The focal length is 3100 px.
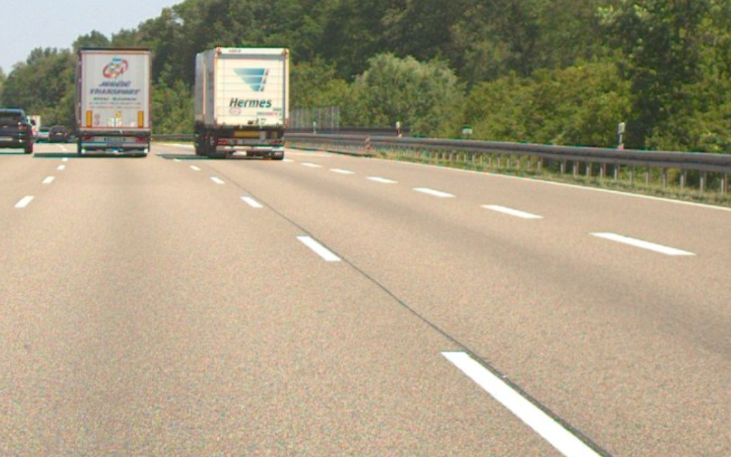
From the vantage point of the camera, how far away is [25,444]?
13851mm

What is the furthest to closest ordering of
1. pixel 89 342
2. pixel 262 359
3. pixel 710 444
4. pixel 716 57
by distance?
pixel 716 57 → pixel 89 342 → pixel 262 359 → pixel 710 444

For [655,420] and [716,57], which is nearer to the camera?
[655,420]

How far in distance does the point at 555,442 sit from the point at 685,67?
2467 inches

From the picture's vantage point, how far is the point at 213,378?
57.1 ft

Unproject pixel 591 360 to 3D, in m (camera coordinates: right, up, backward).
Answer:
(1.34, -0.78, -18.62)

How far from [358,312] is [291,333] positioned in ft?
6.59

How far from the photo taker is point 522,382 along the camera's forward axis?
56.6 feet

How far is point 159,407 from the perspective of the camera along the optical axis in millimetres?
15548

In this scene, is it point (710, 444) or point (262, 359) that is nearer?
point (710, 444)

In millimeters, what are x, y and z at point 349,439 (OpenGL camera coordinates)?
(-72, -964, -14351)

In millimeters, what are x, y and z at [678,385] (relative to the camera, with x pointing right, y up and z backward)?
(1736, -858, -17347)

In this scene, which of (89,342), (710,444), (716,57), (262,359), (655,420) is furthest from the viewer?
(716,57)

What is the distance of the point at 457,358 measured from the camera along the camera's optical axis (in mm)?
18930

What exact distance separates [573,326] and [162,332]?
298 cm

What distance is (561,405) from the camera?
15.9 metres

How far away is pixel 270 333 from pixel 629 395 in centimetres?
488

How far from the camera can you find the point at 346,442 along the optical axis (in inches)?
555

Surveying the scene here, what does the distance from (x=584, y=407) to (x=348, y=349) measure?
3825mm

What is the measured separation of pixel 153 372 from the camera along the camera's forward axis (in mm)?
17794

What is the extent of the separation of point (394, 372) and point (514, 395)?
1527mm

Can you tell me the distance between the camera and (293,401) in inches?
636

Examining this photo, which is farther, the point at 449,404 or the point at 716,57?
the point at 716,57
